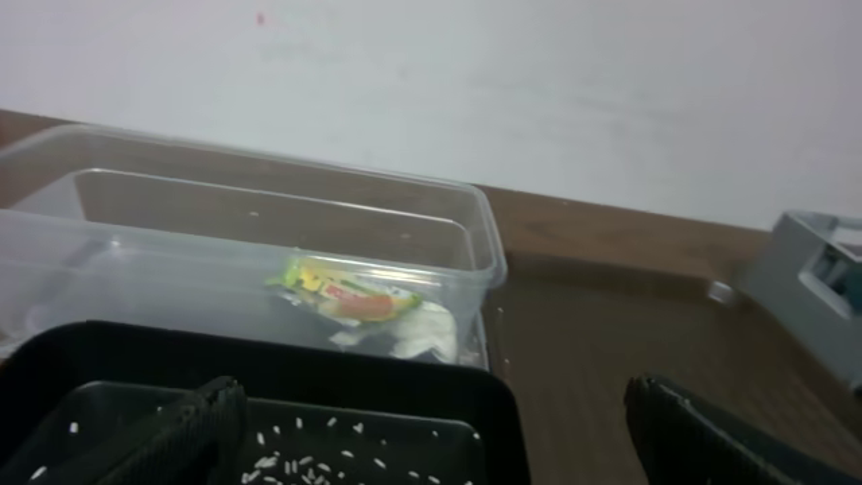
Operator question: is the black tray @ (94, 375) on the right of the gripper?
No.
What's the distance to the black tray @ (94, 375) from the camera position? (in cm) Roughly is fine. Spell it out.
Twenty-six centimetres.
